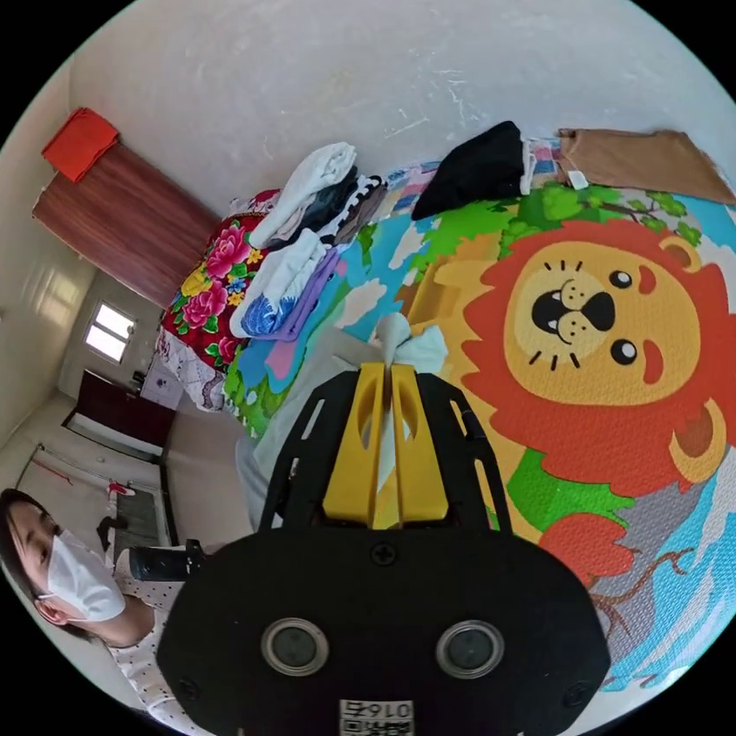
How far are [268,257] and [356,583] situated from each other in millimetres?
1161

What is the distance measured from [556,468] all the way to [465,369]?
20.2cm

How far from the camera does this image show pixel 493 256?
16.69 inches

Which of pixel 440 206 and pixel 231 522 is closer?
pixel 440 206

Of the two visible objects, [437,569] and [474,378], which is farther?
[474,378]

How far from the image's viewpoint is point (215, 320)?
106.0 centimetres

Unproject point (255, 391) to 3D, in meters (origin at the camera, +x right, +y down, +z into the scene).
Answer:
(-0.403, 0.085, 0.832)

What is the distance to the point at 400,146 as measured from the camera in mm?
766

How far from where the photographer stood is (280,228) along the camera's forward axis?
86.5 cm

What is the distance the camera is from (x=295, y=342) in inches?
31.04

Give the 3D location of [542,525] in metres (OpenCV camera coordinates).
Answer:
(0.204, 0.188, 0.209)

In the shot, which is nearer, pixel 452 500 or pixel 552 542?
pixel 452 500

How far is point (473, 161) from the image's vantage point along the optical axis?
44.6 centimetres

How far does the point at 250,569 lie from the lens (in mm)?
41

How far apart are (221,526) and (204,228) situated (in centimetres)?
315.0

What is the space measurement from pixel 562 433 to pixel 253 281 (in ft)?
3.883

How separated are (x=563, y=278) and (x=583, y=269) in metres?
0.043

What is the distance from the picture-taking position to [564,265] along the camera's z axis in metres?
0.314

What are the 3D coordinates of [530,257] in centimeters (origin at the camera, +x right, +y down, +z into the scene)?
(29.9, -20.4, 36.7)

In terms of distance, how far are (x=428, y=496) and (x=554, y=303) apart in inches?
15.51

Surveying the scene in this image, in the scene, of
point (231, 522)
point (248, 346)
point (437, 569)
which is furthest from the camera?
point (231, 522)

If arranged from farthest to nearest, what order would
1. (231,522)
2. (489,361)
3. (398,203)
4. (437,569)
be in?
(231,522) → (398,203) → (489,361) → (437,569)

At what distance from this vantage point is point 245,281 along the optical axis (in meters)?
1.107
